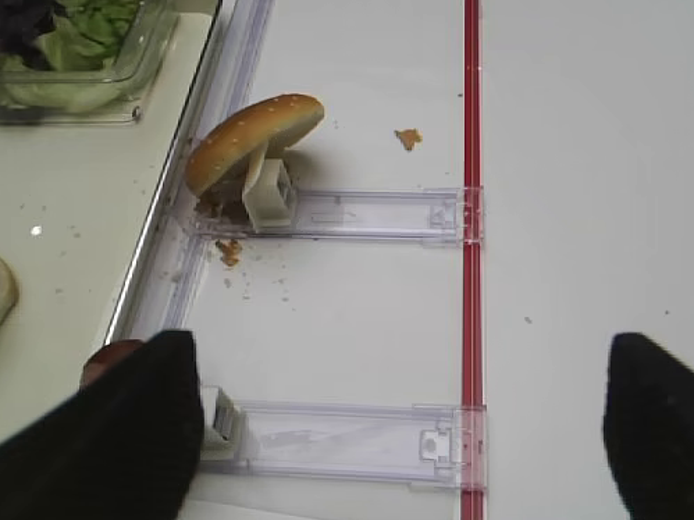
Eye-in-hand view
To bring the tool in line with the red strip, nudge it right.
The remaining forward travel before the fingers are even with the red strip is 191 mm.
